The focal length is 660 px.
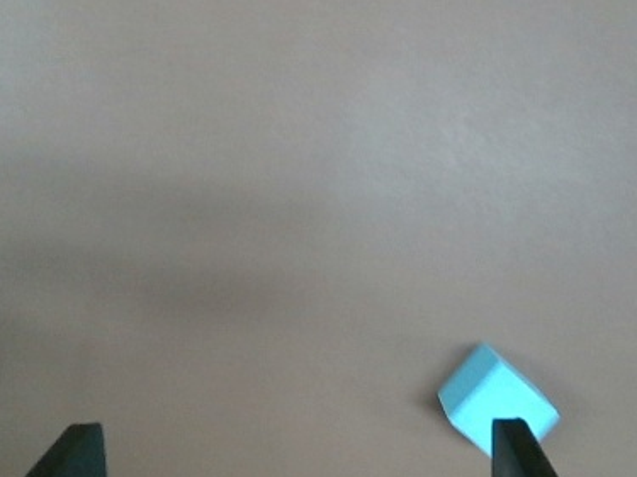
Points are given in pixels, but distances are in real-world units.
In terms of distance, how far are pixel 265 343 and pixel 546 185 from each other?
0.264 m

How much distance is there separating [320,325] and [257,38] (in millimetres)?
239

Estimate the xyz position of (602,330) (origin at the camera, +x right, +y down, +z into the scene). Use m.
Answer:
(0.235, 0.076, 0.542)

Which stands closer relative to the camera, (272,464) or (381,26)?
(381,26)

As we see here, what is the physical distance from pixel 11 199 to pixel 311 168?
246 mm

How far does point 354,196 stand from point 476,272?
0.118 metres

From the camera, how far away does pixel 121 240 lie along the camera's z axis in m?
0.543

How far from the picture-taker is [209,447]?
56.1cm

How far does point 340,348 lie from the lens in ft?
1.801

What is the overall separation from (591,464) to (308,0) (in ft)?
1.478

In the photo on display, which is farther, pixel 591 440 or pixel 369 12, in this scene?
pixel 591 440

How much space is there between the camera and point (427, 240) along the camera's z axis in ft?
1.761

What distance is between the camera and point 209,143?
53.2cm

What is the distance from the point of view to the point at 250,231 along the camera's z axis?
0.540 metres

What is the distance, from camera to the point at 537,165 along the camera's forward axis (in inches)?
20.75

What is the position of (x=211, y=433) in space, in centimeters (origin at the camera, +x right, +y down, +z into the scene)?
(-8.8, 16.1, 56.0)

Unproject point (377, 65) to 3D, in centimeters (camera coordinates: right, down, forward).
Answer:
(4.8, -14.0, 52.2)

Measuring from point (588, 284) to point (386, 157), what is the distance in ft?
0.648

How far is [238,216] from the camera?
0.539m

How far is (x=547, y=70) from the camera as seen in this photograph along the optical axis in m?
0.518
